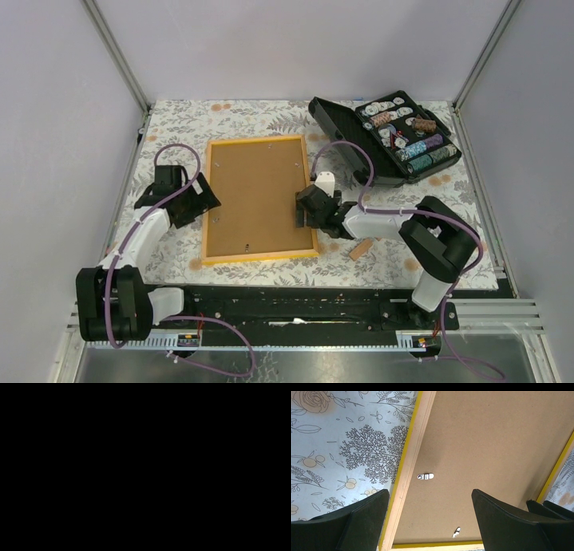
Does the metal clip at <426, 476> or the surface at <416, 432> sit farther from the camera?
the metal clip at <426, 476>
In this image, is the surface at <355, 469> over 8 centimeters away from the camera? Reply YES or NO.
YES
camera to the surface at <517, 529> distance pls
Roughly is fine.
7 centimeters
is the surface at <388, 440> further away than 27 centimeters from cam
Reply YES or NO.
NO
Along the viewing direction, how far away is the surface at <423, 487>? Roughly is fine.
21 centimeters
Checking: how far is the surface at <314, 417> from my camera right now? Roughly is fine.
15 centimeters
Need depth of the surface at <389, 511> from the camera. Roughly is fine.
20 centimeters
